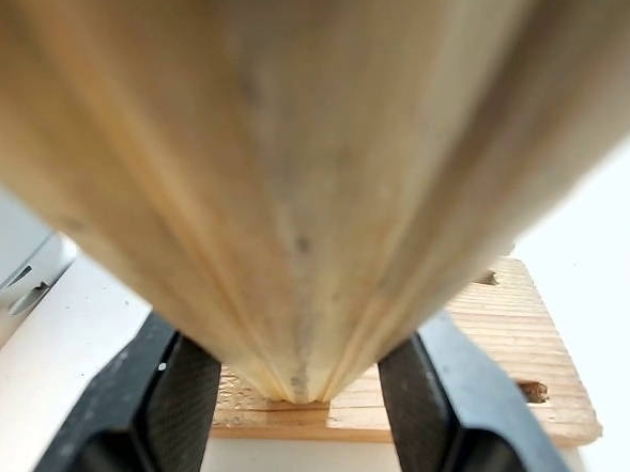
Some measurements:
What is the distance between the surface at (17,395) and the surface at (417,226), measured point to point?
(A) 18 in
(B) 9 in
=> (B) 9 in
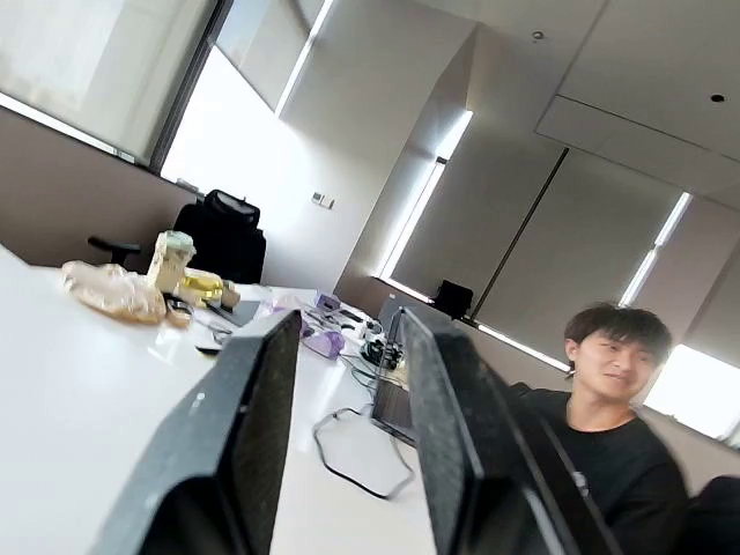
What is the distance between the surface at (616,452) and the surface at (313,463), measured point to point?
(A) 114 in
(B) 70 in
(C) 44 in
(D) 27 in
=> (D) 27 in
